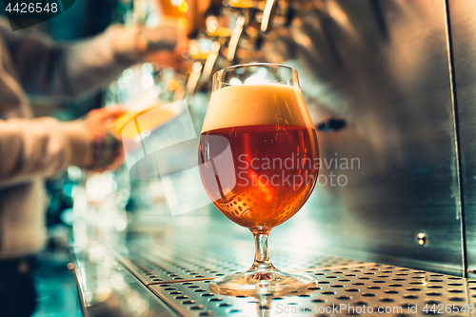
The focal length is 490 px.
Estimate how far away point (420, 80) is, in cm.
41.2
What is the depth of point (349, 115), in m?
0.506
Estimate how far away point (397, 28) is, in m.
0.432
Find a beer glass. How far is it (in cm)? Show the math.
Pixel: (258, 165)
Endpoints: (256, 64), (262, 292)
Span in pixels = √((262 − 256)² + (292 − 64)²) = 228 px
Real span ≈ 16.9 cm
Depth = focal length × real span ÷ span in pixels = 490 × 16.9 ÷ 228 = 36.3 cm
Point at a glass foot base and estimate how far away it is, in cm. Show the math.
Pixel: (262, 284)
Endpoints: (209, 286), (316, 282)
Span in pixels = √((316 − 209)² + (286 − 282)²) = 107 px
Real span ≈ 7.3 cm
Depth = focal length × real span ÷ span in pixels = 490 × 7.3 ÷ 107 = 33.4 cm
